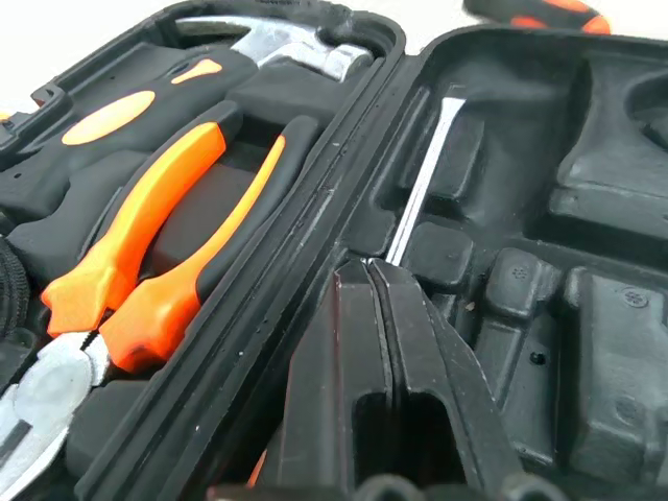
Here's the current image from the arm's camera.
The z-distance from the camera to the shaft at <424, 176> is 131 millimetres.
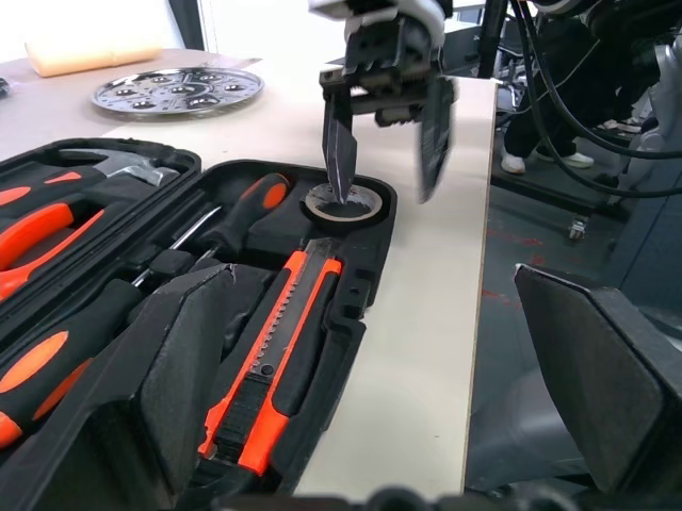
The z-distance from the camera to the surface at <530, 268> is 99 millimetres.
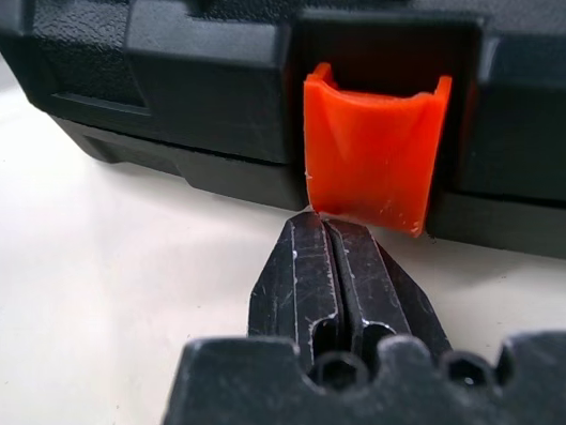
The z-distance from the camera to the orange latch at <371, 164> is 85 millimetres.
